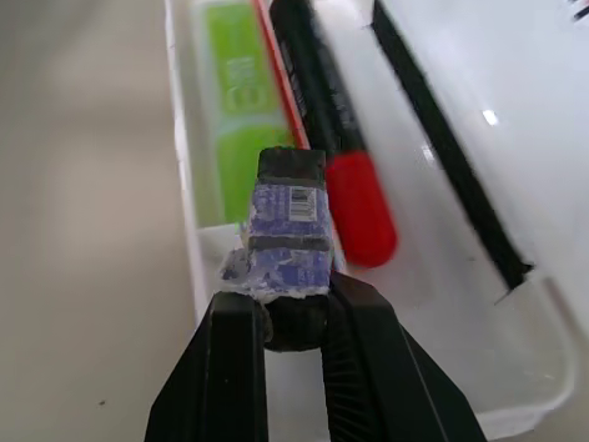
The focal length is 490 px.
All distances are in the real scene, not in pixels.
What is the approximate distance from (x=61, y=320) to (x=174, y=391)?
0.298 feet

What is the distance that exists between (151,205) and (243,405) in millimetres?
115

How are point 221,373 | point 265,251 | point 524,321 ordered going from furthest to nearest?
1. point 524,321
2. point 265,251
3. point 221,373

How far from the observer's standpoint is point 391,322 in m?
0.076

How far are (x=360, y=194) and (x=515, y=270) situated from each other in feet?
0.160

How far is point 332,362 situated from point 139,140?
12.9 centimetres

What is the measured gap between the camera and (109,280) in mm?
148

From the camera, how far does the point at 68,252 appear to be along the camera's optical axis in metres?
0.153

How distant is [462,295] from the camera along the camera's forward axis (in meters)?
0.146

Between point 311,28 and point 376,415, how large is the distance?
0.156m

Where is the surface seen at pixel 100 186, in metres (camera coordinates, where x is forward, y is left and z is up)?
(0.169, 0.068, 0.012)

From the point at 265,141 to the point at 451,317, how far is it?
80 mm

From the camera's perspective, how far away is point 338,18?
21.5 cm

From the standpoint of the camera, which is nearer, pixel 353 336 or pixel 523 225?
pixel 353 336

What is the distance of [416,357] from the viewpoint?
0.232 ft

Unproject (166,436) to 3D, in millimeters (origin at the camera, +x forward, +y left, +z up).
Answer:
(59, 16, -27)

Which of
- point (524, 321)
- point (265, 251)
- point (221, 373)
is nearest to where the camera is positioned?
point (221, 373)

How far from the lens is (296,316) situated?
0.087 meters

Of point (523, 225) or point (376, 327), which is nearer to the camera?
point (376, 327)

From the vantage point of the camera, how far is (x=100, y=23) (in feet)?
0.731

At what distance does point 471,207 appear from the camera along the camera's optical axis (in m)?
0.158

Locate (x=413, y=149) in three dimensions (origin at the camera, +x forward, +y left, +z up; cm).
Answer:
(17.7, -4.1, 2.5)

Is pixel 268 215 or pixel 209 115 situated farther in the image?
pixel 209 115
